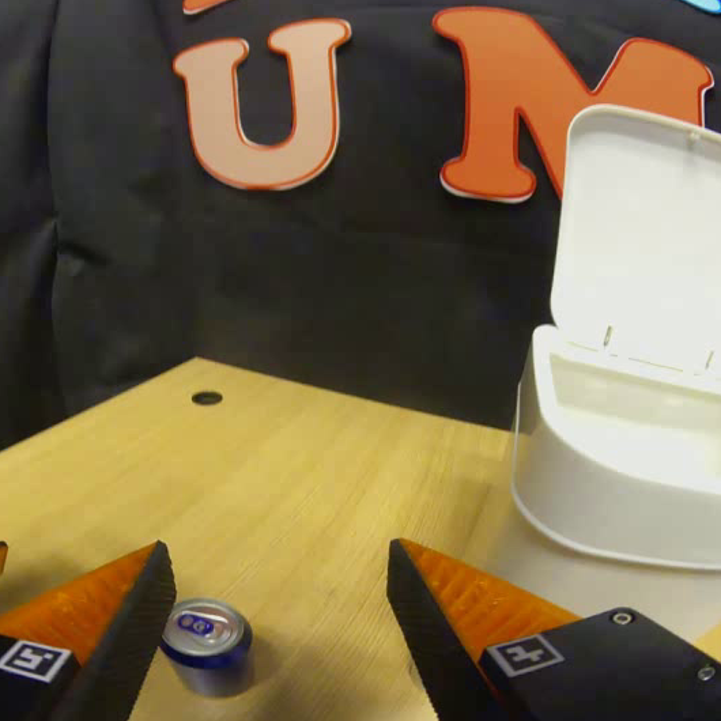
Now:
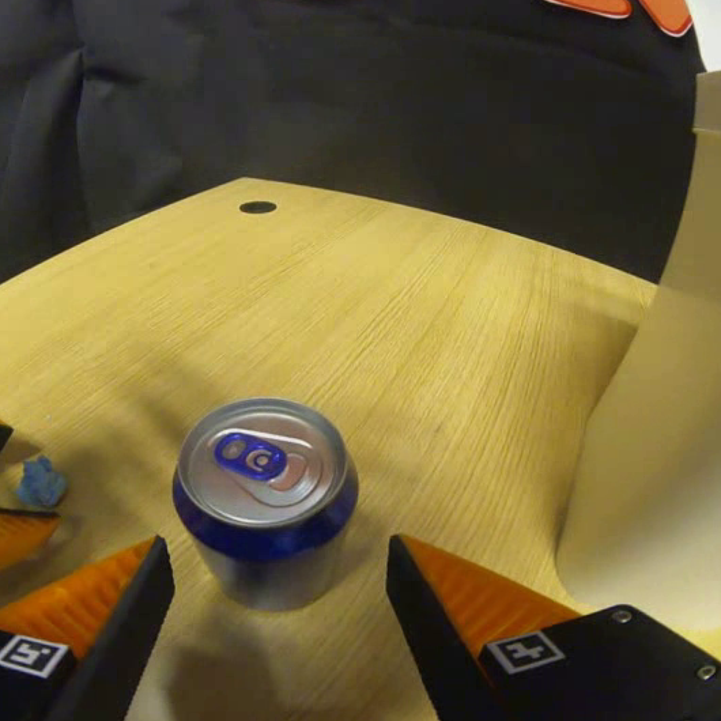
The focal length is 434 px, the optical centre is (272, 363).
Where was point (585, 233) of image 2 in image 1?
[486, 408]
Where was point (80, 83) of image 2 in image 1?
[54, 258]
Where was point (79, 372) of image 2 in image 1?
[64, 546]
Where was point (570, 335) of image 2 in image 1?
[452, 509]
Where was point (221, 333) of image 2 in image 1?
[172, 522]
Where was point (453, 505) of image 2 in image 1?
[340, 649]
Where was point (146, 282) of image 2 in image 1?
[112, 470]
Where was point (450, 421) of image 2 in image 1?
[341, 587]
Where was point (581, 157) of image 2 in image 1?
[481, 345]
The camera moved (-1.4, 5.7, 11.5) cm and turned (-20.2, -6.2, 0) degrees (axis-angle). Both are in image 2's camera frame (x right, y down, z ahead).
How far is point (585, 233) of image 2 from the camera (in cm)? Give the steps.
Same point in image 1: (486, 408)
Lens distortion: too large to triangulate
Depth by eye ≈ 39.7 cm
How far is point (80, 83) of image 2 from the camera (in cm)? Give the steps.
Same point in image 1: (54, 258)
Lens distortion: too large to triangulate
Depth by eye ≈ 48.7 cm
